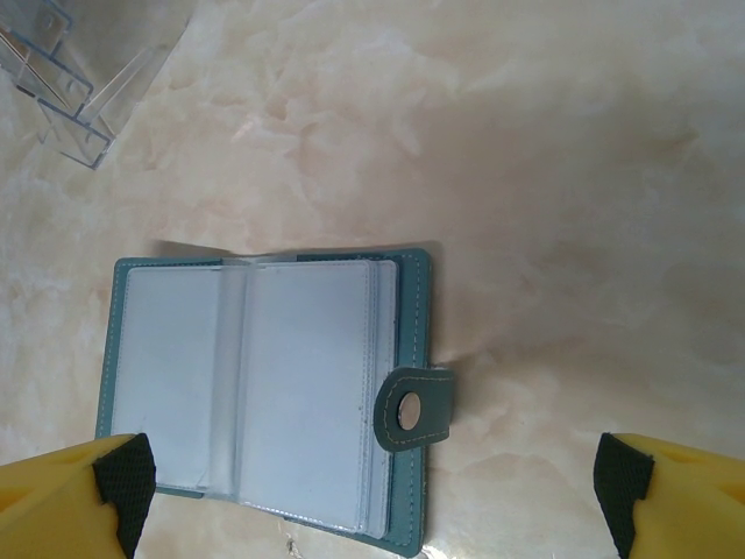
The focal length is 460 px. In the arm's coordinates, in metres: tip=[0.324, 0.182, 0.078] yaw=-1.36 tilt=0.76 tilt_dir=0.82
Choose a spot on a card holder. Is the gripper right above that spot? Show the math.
Card holder: pixel (269, 384)
Spot straight below the gripper: (472, 417)
Error right in the image ≈ -0.078 m
Error up in the image ≈ 0.009 m
Image right, in the arm's axes = (cos(yaw), sin(yaw)) = (cos(-1.36), sin(-1.36)) = (0.209, -0.978)
Image up, in the arm's axes = (-sin(yaw), cos(yaw)) = (0.978, 0.209)
Move = error right · image right + error up · image up = -0.078 · (0.209, -0.978) + 0.009 · (0.978, 0.209) = (-0.008, 0.078) m
Goal = tip + move = (0.324, 0.182) + (-0.008, 0.078) = (0.316, 0.260) m
Distance to move = √((-0.008)² + 0.078²) = 0.078 m
Lined up (within 0.02 m)? 0.078 ≥ 0.02, so no
